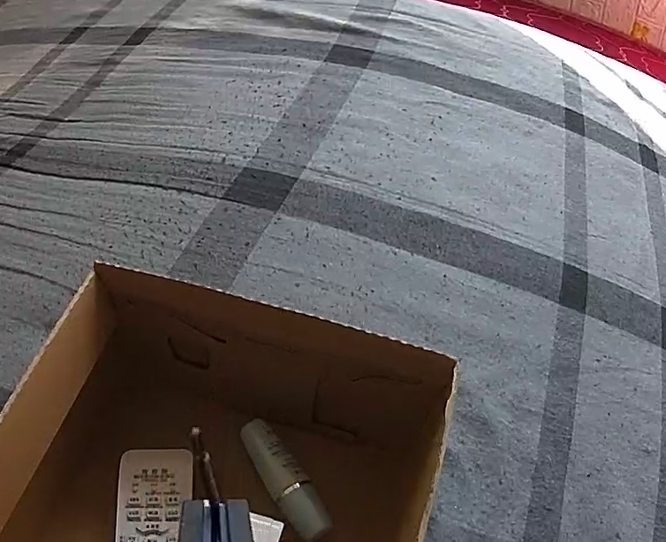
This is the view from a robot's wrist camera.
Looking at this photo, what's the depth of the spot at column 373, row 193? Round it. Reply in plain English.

53 centimeters from the camera.

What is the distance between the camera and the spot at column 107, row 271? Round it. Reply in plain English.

That's 30 centimeters.

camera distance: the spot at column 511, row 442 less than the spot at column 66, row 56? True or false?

true

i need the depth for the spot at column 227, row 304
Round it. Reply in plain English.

I'd say 29 centimeters.

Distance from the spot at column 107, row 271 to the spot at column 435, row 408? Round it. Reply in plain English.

It comes to 21 centimeters.

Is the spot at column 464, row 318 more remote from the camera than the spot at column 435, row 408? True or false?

true

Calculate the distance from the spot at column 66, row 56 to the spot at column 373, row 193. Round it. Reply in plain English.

roughly 52 centimeters

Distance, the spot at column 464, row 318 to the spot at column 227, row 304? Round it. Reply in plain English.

Somewhere around 22 centimeters.

